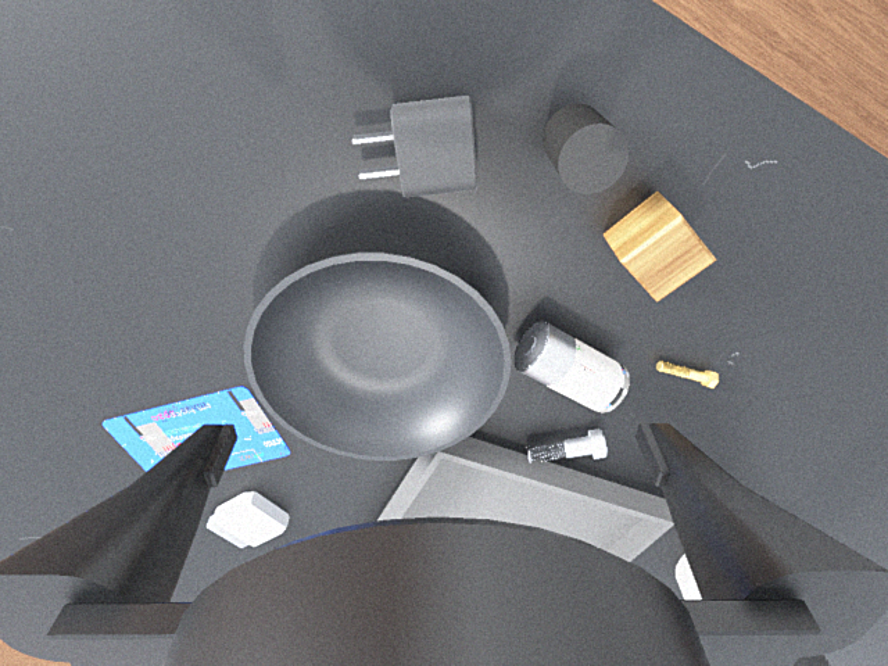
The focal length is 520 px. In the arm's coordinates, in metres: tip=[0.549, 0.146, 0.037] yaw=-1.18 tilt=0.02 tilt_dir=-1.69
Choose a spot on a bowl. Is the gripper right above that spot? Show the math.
Bowl: pixel (378, 357)
Spot straight below the gripper: (434, 269)
Error right in the image ≈ -0.027 m
Error up in the image ≈ -0.061 m
Image right, in the arm's axes = (cos(yaw), sin(yaw)) = (cos(-1.18), sin(-1.18)) = (0.381, -0.925)
Image up, in the arm's axes = (-sin(yaw), cos(yaw)) = (0.925, 0.381)
Move = error right × image right + error up × image up = -0.027 × (0.381, -0.925) + (-0.061) × (0.925, 0.381) = (-0.067, 0.002) m
Target = tip + move = (0.549, 0.146) + (-0.067, 0.002) = (0.482, 0.148) m
Length of the move = √((-0.067)² + 0.002²) = 0.067 m
Lined up (within 0.02 m)? 0.067 ≥ 0.02, so no
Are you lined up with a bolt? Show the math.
Bolt: pixel (572, 447)
Spot straight below the gripper: (434, 269)
Error right in the image ≈ 0.075 m
Error up in the image ≈ -0.120 m
Image right, in the arm's axes = (cos(yaw), sin(yaw)) = (cos(-1.18), sin(-1.18)) = (0.381, -0.925)
Image up, in the arm's axes = (-sin(yaw), cos(yaw)) = (0.925, 0.381)
Move = error right × image right + error up × image up = 0.075 × (0.381, -0.925) + (-0.120) × (0.925, 0.381) = (-0.082, -0.115) m
Target = tip + move = (0.549, 0.146) + (-0.082, -0.115) = (0.467, 0.031) m
Length of the move = √((-0.082)² + (-0.115)²) = 0.141 m
Lined up (within 0.02 m)? 0.141 ≥ 0.02, so no
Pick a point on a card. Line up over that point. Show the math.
Card: pixel (186, 415)
Spot straight below the gripper: (434, 269)
Error right in the image ≈ -0.133 m
Error up in the image ≈ -0.102 m
Image right, in the arm's axes = (cos(yaw), sin(yaw)) = (cos(-1.18), sin(-1.18)) = (0.381, -0.925)
Image up, in the arm's axes = (-sin(yaw), cos(yaw)) = (0.925, 0.381)
Move = error right × image right + error up × image up = -0.133 × (0.381, -0.925) + (-0.102) × (0.925, 0.381) = (-0.145, 0.084) m
Target = tip + move = (0.549, 0.146) + (-0.145, 0.084) = (0.404, 0.230) m
Length of the move = √((-0.145)² + 0.084²) = 0.168 m
Lined up to begin with (within 0.02 m)? 0.168 ≥ 0.02, so no
